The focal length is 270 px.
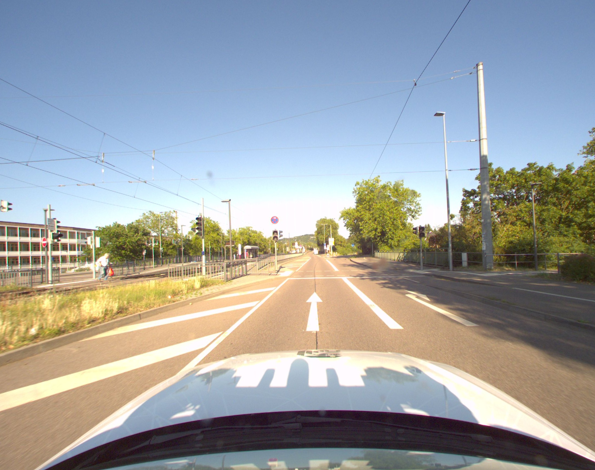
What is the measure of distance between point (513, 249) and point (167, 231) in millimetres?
59335

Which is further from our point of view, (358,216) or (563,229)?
(358,216)

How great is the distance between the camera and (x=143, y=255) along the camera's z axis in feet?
157

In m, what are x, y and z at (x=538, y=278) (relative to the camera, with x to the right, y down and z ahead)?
(9.62, 1.69, 9.85)

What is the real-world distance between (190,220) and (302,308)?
73.9 metres

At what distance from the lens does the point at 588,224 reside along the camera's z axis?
1956 centimetres

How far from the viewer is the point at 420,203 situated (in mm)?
42381

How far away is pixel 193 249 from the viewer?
72.9 meters

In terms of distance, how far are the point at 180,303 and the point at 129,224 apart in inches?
1879

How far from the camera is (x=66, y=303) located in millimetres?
6830

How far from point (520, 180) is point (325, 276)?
60.2 feet

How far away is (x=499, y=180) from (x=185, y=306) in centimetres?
2954

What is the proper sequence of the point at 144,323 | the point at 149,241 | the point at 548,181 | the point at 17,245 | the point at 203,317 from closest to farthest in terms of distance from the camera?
the point at 144,323 < the point at 203,317 < the point at 548,181 < the point at 149,241 < the point at 17,245

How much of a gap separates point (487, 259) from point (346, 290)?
9.62 meters

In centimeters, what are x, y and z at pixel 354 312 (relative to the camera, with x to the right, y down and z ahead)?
(142, 190, 637)

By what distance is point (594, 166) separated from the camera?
74.0 ft

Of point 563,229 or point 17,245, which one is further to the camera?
point 17,245

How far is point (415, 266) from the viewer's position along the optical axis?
855 inches

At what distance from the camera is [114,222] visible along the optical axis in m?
50.8

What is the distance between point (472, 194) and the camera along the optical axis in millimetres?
24997

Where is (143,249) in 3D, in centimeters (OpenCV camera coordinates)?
(-2717, 274, 4901)

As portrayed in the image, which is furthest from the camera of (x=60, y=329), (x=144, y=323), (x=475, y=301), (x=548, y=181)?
(x=548, y=181)

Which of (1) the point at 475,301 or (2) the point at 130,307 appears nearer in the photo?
(2) the point at 130,307
